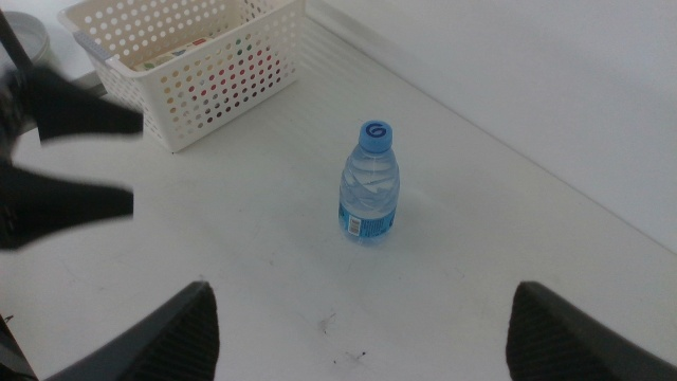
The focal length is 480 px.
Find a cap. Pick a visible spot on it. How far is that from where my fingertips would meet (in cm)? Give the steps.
Where the fingertips would meet: at (365, 317), depth ≈ 11.9 cm
Cap: at (377, 130), depth ≈ 45.2 cm
Ahead = object depth − fingertip depth = 45.2 − 11.9 = 33.3 cm
Right of the fingertips ≈ 3.0 cm
Down from the fingertips ≈ -8.7 cm
Total distance = √(ahead² + right² + down²) = √(33.3² + 3.0² + (-8.7)²) = 34.5 cm
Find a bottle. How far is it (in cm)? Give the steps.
Position in the image: (370, 179)
Opposite edges: (341, 177), (399, 187)
Size in pixels = √((399 − 341)² + (187 − 177)²) = 59 px
Actual size ≈ 6.1 cm
Depth = focal length × actual size ÷ size in pixels = 480 × 6.1 ÷ 59 = 49.6 cm
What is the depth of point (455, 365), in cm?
49.4
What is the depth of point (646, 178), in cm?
56.6
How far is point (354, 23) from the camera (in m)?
0.79
